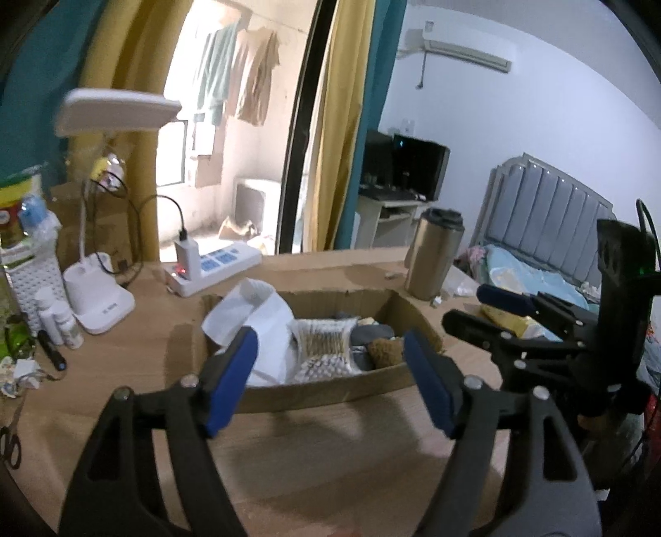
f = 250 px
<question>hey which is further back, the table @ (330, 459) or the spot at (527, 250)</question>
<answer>I think the spot at (527, 250).</answer>
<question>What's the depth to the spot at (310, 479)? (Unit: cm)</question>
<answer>Roughly 16.6 cm.</answer>
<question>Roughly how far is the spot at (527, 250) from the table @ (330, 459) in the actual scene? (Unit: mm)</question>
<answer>roughly 2295 mm</answer>
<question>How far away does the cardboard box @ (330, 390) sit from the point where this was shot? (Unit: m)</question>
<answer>That's 0.218 m.</answer>
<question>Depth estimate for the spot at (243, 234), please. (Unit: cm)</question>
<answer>The spot at (243, 234) sits about 224.3 cm away.</answer>
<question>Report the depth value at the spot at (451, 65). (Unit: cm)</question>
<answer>147.2 cm from the camera.</answer>
